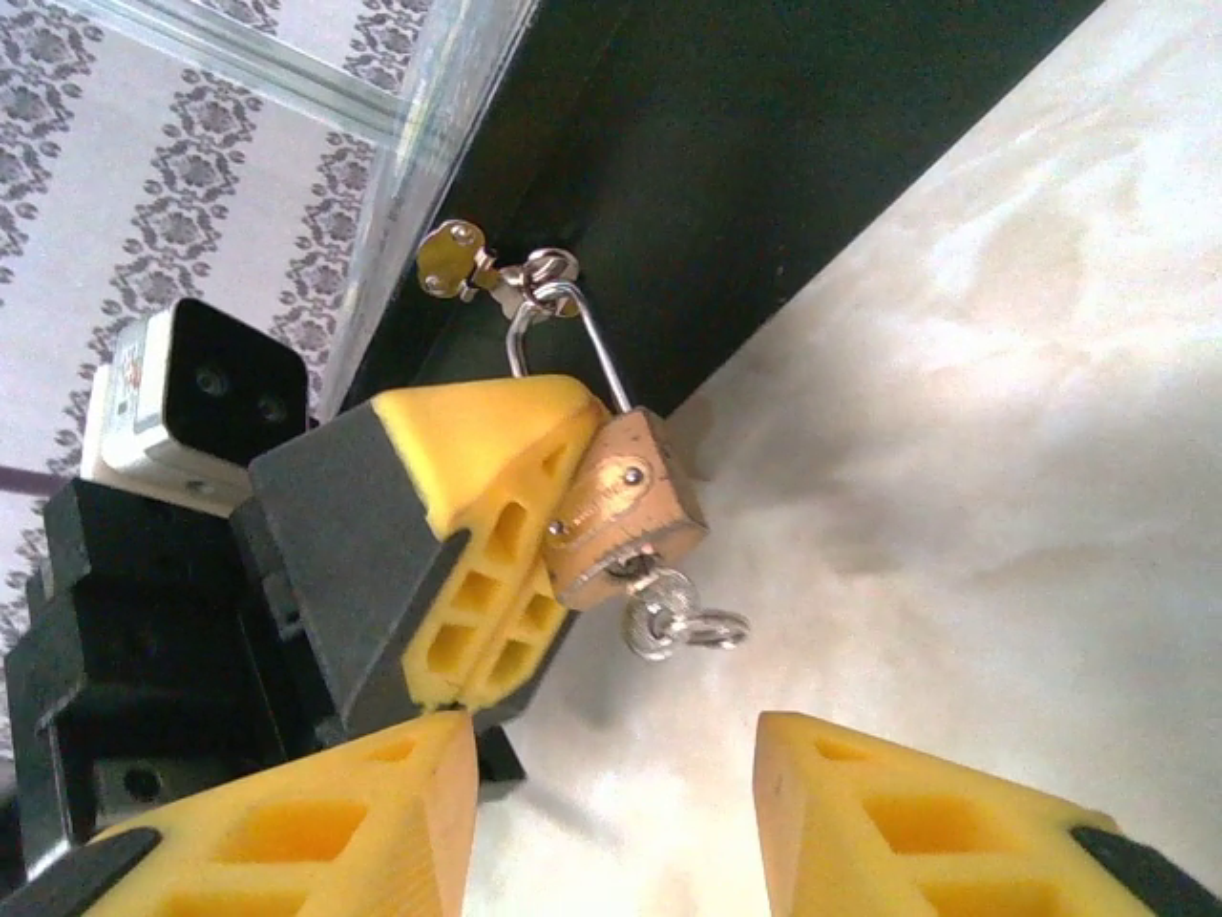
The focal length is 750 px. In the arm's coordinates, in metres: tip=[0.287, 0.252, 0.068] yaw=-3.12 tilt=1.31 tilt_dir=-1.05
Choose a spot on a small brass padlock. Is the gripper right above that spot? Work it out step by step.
Small brass padlock: pixel (631, 516)
Going straight down, the gripper lands at: (938, 786)
Offset right in the picture ≈ -0.011 m
Offset up in the picture ≈ 0.041 m
Picture right, in the arm's axes = (cos(yaw), sin(yaw)) = (cos(-3.12), sin(-3.12)) = (-1.000, -0.022)
Picture up, in the arm's axes = (-sin(yaw), cos(yaw)) = (0.022, -1.000)
Move = offset right × picture right + offset up × picture up = -0.011 × (-1.000, -0.022) + 0.041 × (0.022, -1.000) = (0.012, -0.041) m
Target = tip + move = (0.287, 0.252) + (0.012, -0.041) = (0.299, 0.211) m
Length of the move = √(0.012² + (-0.041)²) = 0.043 m
Lined up (within 0.02 m)? 0.043 ≥ 0.02, so no
